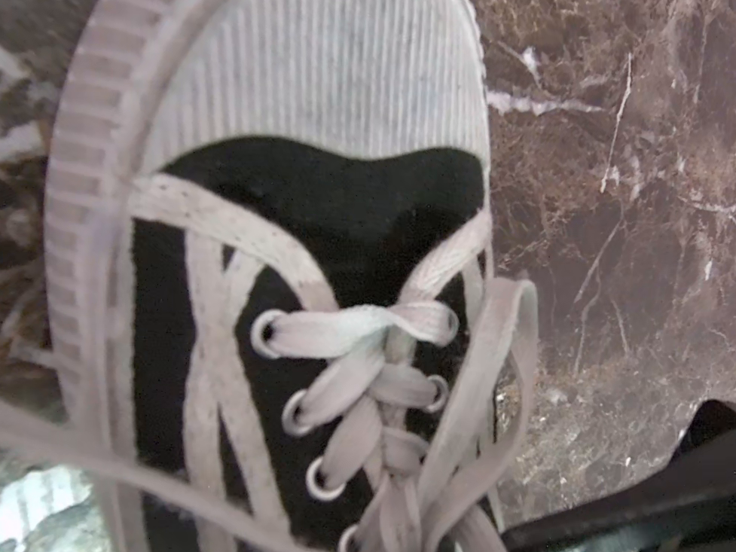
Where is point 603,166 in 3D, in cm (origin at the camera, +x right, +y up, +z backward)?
(10.2, 4.4, -20.9)

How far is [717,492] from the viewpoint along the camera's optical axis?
0.331 feet

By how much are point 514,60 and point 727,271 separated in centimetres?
22.8

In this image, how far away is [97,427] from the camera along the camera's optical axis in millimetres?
95

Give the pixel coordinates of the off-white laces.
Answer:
(364, 393)

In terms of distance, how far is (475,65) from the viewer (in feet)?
0.38

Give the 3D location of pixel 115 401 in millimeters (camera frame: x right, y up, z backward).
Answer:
(-42, -20, -92)

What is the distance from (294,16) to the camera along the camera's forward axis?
9.3cm

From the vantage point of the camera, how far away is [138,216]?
89 mm

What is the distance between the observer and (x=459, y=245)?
0.12m

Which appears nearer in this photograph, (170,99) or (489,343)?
(170,99)

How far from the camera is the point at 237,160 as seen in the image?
95mm

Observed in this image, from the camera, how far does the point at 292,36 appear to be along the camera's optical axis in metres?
0.09

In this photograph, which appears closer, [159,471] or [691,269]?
[159,471]

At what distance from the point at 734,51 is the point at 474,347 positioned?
0.26 m

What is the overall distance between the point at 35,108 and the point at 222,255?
0.165 feet

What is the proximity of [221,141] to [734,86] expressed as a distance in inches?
11.73

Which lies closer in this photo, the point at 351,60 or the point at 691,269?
the point at 351,60
